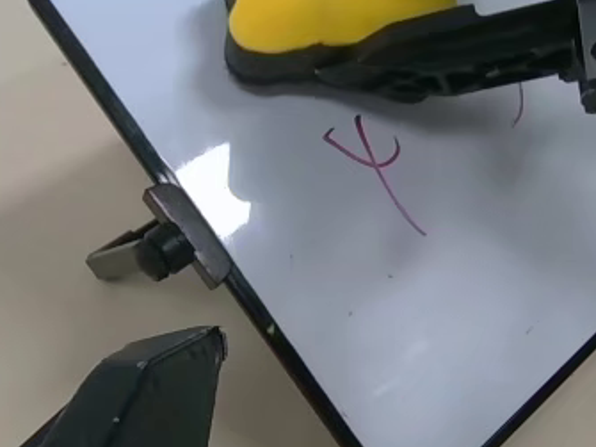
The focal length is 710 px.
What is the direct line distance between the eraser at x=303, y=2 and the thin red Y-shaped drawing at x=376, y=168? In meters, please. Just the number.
0.048
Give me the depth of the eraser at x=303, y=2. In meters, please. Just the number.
0.191
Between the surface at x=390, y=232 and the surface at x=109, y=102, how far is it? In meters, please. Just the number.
0.080
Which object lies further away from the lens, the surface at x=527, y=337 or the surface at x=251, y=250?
surface at x=527, y=337
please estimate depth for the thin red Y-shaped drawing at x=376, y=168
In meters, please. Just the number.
0.203
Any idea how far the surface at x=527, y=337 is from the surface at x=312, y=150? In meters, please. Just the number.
0.089
